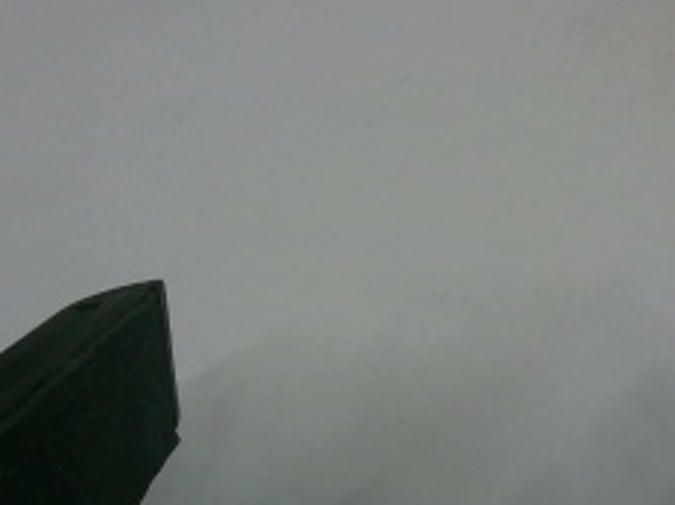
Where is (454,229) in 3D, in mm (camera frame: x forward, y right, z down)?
(177, 33, -7)

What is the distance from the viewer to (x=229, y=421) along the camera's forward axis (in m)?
0.141

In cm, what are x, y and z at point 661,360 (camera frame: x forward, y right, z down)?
(14.4, 7.9, 2.6)

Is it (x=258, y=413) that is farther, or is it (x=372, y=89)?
(x=372, y=89)

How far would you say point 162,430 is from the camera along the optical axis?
8.9 centimetres

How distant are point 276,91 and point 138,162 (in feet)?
0.172

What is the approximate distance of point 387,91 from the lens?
0.730 ft

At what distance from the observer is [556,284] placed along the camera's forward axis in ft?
0.530

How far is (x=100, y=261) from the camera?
0.175 m

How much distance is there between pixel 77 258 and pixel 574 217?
0.137 m

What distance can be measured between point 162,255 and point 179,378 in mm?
40

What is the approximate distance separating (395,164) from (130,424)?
132 millimetres

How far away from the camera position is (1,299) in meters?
0.169

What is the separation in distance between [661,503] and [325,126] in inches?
5.76

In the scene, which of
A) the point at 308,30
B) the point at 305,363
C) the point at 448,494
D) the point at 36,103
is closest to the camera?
the point at 448,494

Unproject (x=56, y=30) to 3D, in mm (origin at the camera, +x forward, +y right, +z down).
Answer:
(254, -102, -82)

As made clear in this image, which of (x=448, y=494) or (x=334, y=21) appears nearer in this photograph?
(x=448, y=494)

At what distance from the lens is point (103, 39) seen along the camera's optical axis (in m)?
0.249

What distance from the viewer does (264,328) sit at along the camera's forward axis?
0.157m

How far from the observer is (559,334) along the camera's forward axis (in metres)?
0.151

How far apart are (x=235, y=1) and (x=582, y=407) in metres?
0.211

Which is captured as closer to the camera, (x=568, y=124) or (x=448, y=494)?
(x=448, y=494)

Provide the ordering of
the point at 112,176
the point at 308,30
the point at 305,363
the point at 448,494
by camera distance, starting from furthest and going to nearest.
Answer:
the point at 308,30 → the point at 112,176 → the point at 305,363 → the point at 448,494
